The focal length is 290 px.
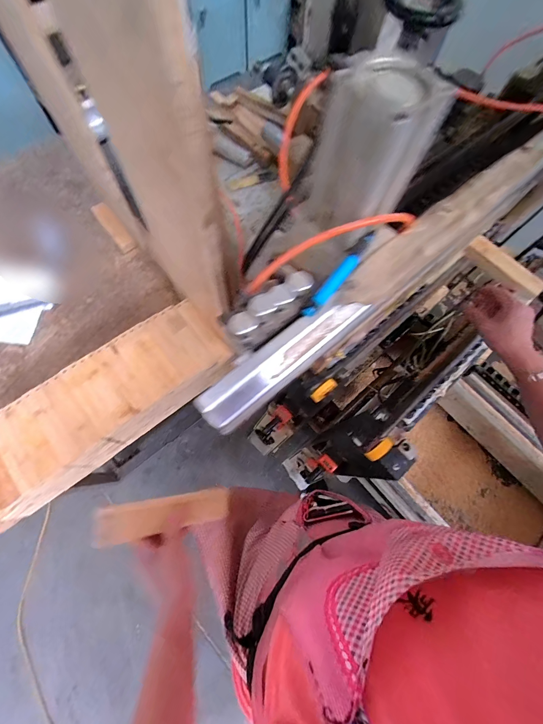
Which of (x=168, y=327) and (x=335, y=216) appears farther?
(x=168, y=327)

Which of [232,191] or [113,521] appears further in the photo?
[232,191]

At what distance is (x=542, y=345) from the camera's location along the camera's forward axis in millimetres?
1511

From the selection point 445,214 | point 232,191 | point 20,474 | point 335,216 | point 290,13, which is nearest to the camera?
point 335,216

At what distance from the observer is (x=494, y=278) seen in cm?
61.0

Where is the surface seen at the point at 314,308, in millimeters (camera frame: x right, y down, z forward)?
(40, -50, 274)

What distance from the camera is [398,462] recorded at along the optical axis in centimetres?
53.9

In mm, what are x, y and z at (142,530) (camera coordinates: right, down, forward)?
(-164, 213, 372)

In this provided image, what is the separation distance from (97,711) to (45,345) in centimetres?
131.8

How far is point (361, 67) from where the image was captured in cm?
20.7

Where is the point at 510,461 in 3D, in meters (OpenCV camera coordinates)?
(1.071, 0.445, 1.316)

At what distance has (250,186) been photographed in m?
0.734

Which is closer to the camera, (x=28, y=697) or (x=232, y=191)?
(x=232, y=191)

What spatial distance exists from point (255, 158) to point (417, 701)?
924 millimetres

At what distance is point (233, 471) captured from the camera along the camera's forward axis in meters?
1.379

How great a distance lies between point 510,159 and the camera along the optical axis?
373 millimetres

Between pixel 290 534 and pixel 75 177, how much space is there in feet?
3.848

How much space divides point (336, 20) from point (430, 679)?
1.047 m

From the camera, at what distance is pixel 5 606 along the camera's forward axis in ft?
3.726

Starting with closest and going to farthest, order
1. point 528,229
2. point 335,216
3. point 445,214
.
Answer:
point 335,216
point 445,214
point 528,229

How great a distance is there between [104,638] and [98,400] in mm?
1146

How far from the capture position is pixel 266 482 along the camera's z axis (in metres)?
1.380

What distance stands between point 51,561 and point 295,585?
4.483 ft
